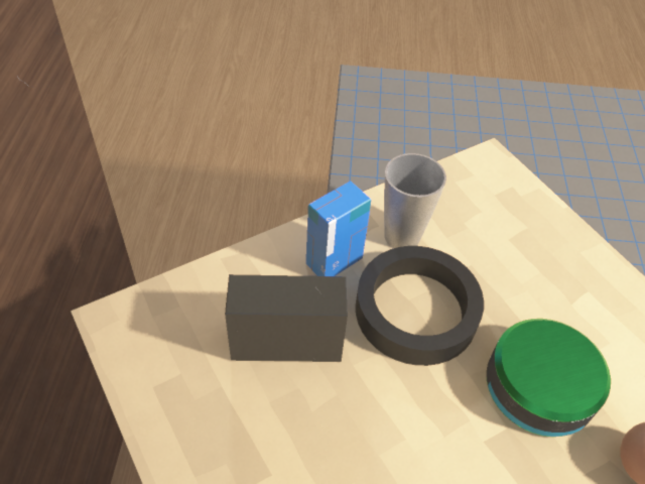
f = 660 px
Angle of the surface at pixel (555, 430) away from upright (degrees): 0°
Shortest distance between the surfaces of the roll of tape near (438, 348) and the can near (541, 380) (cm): 2cm
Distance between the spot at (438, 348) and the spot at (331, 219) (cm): 13cm
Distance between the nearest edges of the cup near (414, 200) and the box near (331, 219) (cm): 2cm
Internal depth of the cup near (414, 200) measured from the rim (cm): 8cm
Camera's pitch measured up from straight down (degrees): 39°
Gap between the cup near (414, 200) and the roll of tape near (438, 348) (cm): 1cm
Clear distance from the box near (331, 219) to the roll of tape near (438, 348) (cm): 2cm
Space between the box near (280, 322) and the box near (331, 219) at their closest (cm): 4cm
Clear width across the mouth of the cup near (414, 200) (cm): 5cm
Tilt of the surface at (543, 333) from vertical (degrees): 90°
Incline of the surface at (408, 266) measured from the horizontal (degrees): 90°
